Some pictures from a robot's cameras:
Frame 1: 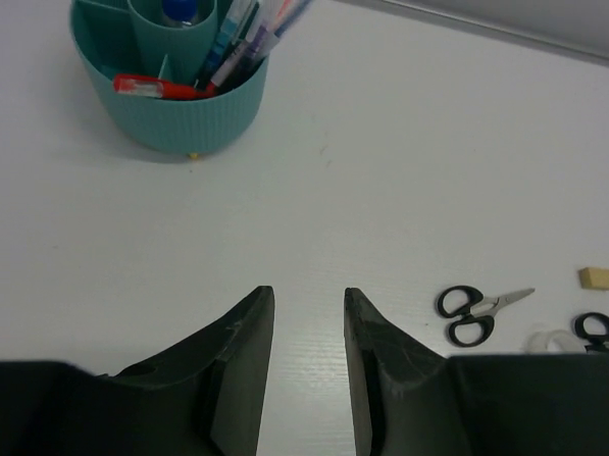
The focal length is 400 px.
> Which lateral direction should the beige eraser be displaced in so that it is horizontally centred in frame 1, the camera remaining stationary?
Left.
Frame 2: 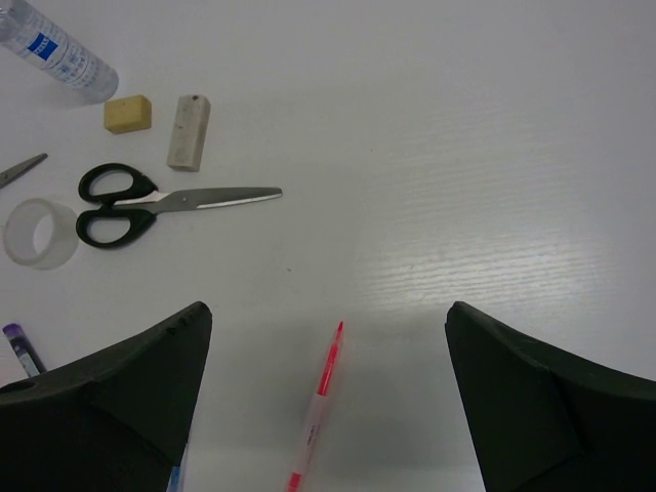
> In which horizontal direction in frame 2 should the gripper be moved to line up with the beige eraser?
Left.
